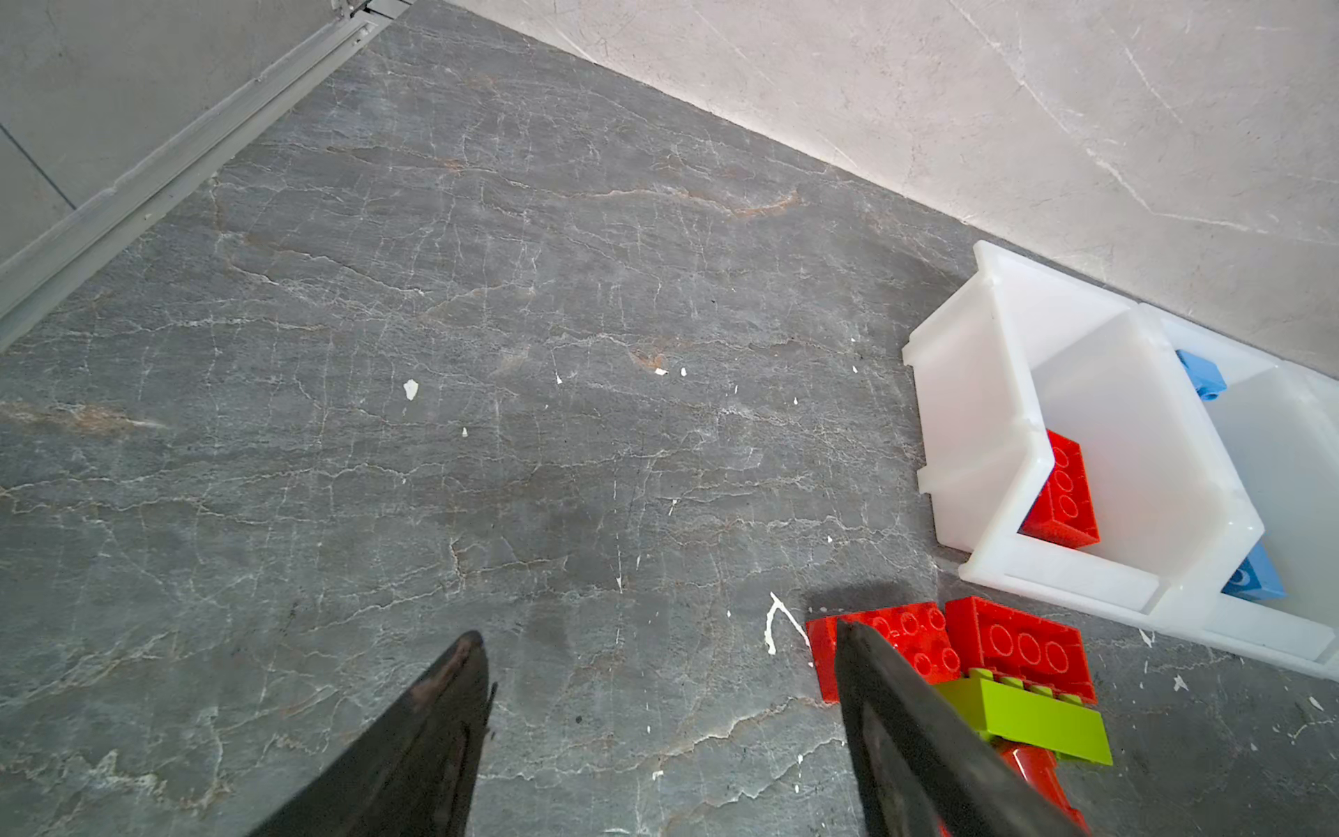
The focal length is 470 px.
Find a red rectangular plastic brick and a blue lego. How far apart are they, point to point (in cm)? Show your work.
Red rectangular plastic brick: at (1006, 640), depth ≈ 22.9 cm
Blue lego: at (1211, 381), depth ≈ 30.8 cm
Gap in the image plane ≈ 22.6 cm
Depth gap = 30.8 − 22.9 = 7.9 cm
Total distance = √(gap in the image plane² + depth gap²) = √(22.6² + 7.9²) = 23.9 cm
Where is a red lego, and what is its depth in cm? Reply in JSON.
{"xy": [1062, 521], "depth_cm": 27.4}
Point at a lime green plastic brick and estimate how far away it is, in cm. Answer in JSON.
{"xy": [1001, 710], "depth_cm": 20.2}
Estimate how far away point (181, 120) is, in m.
0.315
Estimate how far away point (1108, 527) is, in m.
0.276
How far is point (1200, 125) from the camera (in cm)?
38.9
